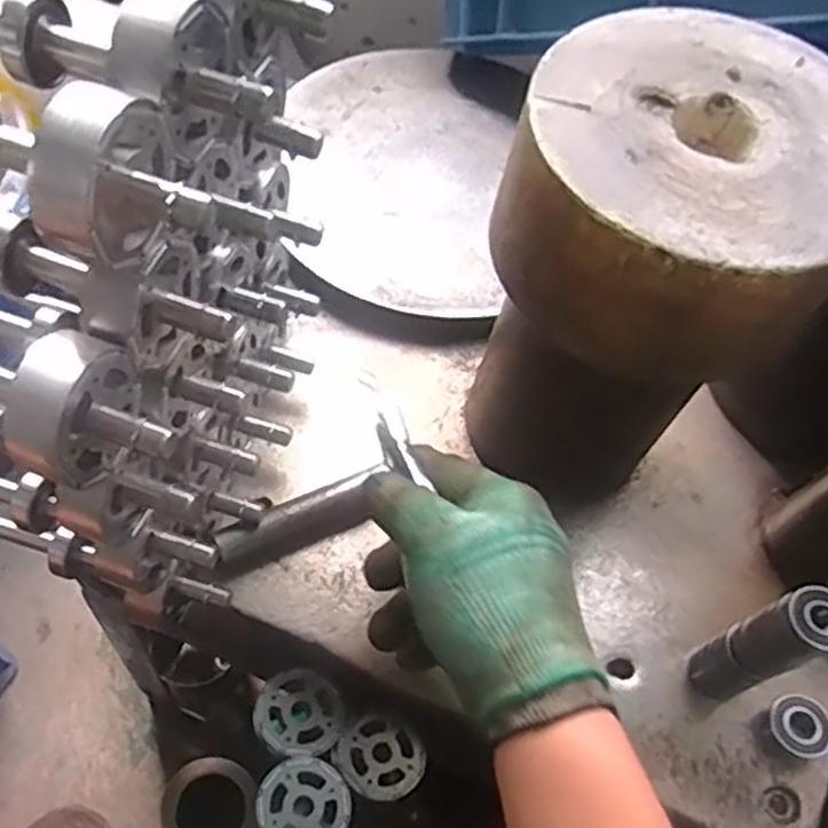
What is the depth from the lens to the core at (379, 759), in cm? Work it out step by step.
Edges: (331, 758), (427, 758)
Physical size across the view ≈ 5.7 cm
Size in pixels = 427 − 331 = 96 px
Focal length ≈ 790 px
Depth = focal length × physical size / size in pixels = 790 × 5.7 / 96 = 46.9 cm
